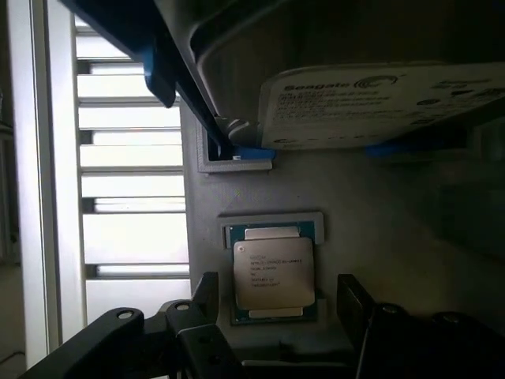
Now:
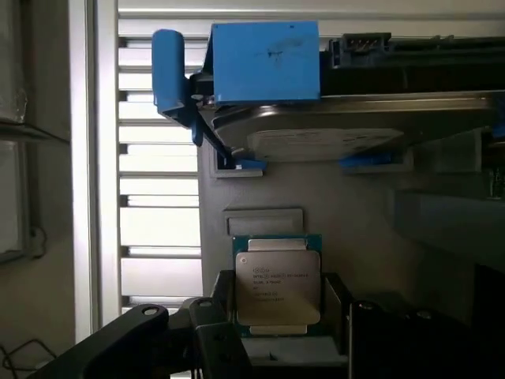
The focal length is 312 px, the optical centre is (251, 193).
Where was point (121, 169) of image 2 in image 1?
[82, 163]
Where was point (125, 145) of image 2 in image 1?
[89, 133]
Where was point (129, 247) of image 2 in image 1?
[98, 266]
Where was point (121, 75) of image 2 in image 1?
[79, 39]
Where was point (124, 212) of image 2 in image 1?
[88, 219]
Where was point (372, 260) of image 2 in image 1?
[413, 276]
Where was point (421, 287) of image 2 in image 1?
[476, 310]
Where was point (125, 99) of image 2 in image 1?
[87, 72]
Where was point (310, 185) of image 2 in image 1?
[332, 181]
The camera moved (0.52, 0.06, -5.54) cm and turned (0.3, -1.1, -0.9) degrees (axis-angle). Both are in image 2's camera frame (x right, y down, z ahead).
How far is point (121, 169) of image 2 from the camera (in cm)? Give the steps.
In image 1: (82, 163)
Lens distortion: small
Corrected for the turn = (82, 163) rotated by (-0.3, 1.1, 0.9) degrees = (90, 162)
Parallax in x = 90 - 121 = -31 px
Pixels from centre = 90 - 251 = -161 px
Depth = (focal length × move right - pixels from centre × move ahead) / parallax = (312 × 0.52 - (-161) × (-5.54)) / (-31) = (162.24 - 891.94) / (-31) = -729.7 / (-31) = 23.5 cm
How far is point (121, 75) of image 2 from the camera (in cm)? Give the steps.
In image 1: (79, 39)
Lens distortion: small
Corrected for the turn = (79, 39) rotated by (-0.3, 1.1, 0.9) degrees = (90, 40)
Parallax in y = 40 - 75 = -35 px
Pixels from centre = 40 - 193 = -153 px
Depth = (focal length × move down - pixels from centre × move ahead) / parallax = (312 × 0.06 - (-153) × (-5.54)) / (-35) = (18.72 - 847.62) / (-35) = -828.9 / (-35) = 23.7 cm
